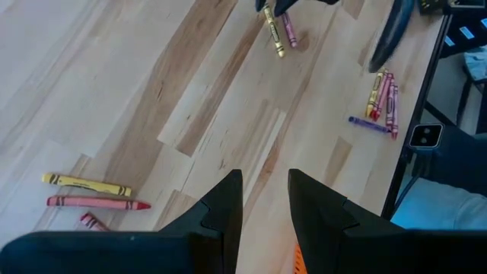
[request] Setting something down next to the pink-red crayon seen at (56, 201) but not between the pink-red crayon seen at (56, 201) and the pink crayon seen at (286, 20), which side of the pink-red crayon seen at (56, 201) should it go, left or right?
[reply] left
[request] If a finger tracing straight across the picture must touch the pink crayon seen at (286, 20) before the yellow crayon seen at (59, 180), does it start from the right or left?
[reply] right
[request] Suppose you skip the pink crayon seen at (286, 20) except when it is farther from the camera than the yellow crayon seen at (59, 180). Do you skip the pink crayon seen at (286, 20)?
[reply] no
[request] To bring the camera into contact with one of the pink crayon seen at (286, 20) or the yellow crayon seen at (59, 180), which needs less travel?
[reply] the yellow crayon
